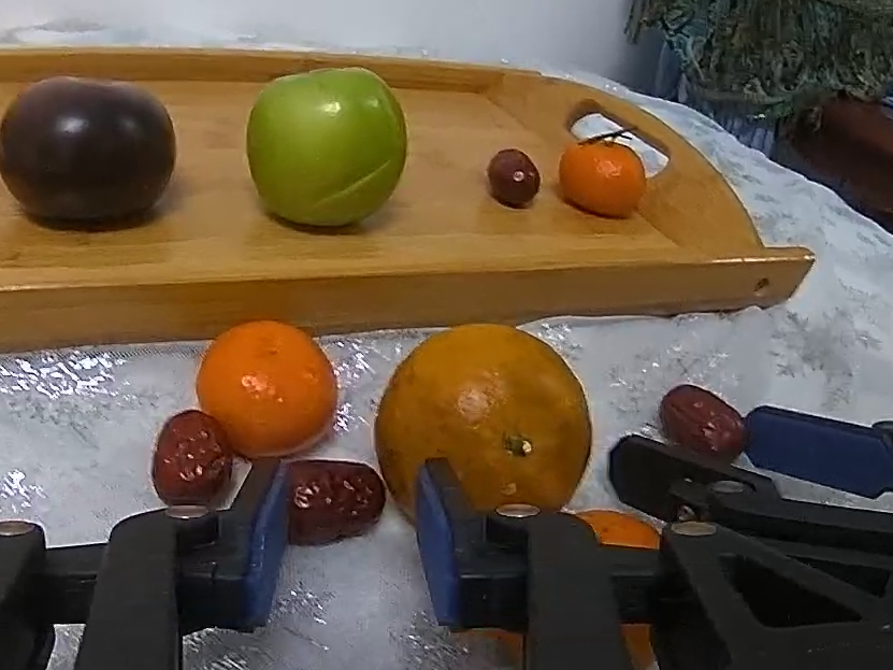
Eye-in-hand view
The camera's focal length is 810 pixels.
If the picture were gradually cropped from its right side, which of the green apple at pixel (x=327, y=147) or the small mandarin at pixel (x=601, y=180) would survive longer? the green apple
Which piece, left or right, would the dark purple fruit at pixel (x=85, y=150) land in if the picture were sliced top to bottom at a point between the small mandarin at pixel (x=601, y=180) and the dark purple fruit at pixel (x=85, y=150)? left
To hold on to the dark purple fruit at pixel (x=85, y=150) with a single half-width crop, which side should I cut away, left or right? right
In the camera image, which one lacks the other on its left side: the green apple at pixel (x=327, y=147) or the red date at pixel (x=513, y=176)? the green apple
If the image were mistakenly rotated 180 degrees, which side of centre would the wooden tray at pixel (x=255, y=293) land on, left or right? right
